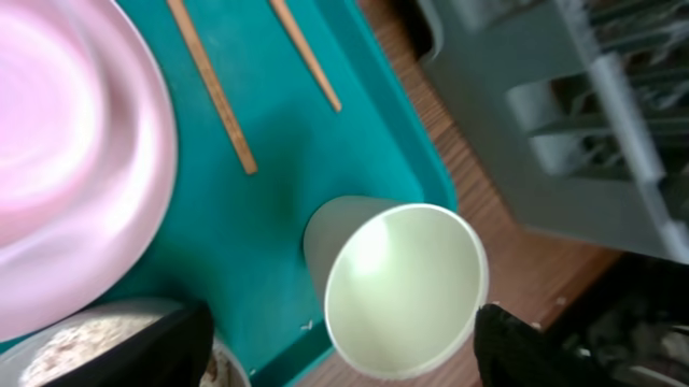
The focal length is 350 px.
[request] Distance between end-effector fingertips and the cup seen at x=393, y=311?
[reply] roughly 10.3 centimetres
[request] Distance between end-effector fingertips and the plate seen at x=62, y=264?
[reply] roughly 15.0 centimetres
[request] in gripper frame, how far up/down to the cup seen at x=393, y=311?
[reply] 6.9 centimetres down
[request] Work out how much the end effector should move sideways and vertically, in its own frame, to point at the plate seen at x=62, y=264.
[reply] 13.3 centimetres left / 3.0 centimetres down
